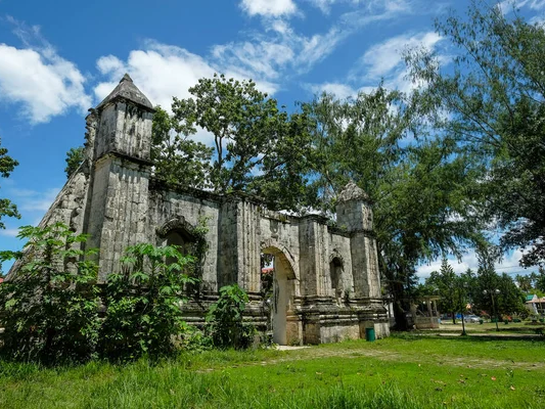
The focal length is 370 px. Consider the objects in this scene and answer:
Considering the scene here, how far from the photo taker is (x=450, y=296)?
2597 cm

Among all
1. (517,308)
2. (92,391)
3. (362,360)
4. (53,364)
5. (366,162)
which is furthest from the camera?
(517,308)

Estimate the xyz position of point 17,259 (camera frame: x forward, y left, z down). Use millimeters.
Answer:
(7323, 4990, 1072)

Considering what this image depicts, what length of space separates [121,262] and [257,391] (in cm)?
495

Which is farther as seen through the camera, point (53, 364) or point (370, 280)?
point (370, 280)

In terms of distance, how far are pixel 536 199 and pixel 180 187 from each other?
48.0ft

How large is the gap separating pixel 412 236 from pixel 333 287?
852cm

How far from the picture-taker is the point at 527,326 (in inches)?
1214

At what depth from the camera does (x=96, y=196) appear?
9294mm

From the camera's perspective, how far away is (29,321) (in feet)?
22.1

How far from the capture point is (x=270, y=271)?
73.7 feet

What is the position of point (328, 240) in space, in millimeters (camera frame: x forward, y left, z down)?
(16166, -2424, 1565)

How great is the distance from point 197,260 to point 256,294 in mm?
2100

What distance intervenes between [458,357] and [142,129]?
406 inches

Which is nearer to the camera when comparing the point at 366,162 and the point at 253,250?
the point at 253,250

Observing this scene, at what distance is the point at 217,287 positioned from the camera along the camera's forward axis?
11462mm

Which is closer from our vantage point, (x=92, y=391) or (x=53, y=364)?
(x=92, y=391)

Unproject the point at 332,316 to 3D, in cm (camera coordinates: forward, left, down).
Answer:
(1455, -234, 434)

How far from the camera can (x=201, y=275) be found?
440 inches

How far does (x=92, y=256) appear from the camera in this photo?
8.52 meters

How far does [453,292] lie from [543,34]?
1669 centimetres

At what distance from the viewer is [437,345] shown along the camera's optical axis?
1310 centimetres

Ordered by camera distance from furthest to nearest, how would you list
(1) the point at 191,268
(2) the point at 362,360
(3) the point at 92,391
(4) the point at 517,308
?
(4) the point at 517,308
(1) the point at 191,268
(2) the point at 362,360
(3) the point at 92,391
